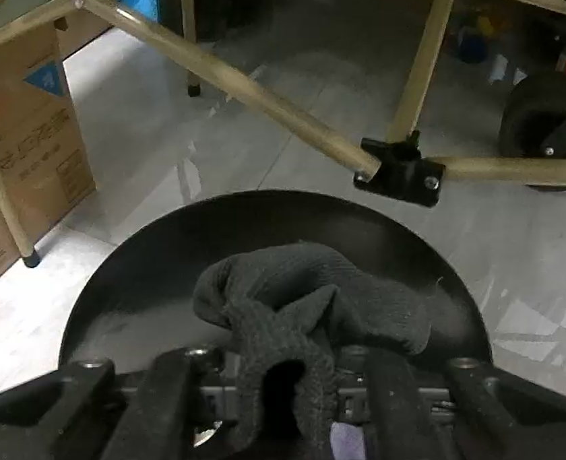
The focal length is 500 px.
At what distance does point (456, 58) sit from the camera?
3.306 ft

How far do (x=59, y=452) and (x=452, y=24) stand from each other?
1.194m

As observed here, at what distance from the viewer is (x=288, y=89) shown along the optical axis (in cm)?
89.0

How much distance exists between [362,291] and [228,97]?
77.7cm

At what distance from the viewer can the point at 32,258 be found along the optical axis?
1.959ft

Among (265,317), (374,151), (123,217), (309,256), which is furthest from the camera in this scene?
(123,217)

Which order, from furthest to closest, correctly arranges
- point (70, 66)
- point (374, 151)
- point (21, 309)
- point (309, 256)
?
point (70, 66) → point (21, 309) → point (374, 151) → point (309, 256)

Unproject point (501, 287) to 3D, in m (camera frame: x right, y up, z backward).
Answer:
(0.285, -0.077, -0.608)

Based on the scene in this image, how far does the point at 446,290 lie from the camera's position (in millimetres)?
274

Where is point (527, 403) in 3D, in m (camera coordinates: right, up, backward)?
(0.042, -0.030, -0.075)

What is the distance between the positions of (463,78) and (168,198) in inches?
25.52

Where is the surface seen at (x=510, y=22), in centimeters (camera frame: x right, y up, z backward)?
(55.4, 49.7, -105.0)

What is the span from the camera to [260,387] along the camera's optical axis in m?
0.099

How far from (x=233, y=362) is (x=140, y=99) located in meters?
0.839

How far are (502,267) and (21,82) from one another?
647mm

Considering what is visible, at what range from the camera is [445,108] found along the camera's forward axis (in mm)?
873

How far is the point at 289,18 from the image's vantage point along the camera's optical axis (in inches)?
43.00

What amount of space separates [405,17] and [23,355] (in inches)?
42.88

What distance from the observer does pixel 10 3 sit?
42.5 centimetres

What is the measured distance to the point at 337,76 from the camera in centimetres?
92.7

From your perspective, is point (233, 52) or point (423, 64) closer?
point (423, 64)

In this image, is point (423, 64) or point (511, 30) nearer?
point (423, 64)
